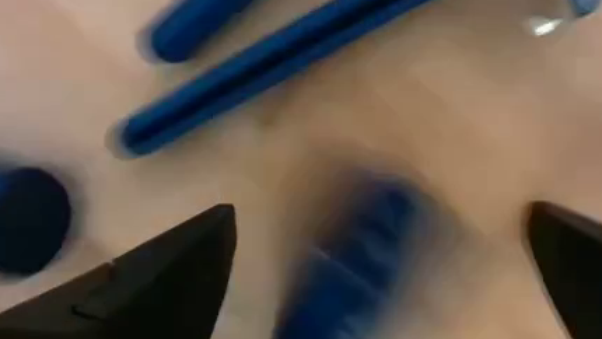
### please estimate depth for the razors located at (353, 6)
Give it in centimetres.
10.0 centimetres

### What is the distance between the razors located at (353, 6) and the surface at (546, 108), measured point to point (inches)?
2.0 inches

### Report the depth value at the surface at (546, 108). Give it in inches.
4.0 inches

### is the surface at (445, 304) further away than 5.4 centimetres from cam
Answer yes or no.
Yes

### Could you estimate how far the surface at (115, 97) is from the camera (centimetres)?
13.2 centimetres

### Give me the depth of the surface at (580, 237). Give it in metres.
0.088 metres

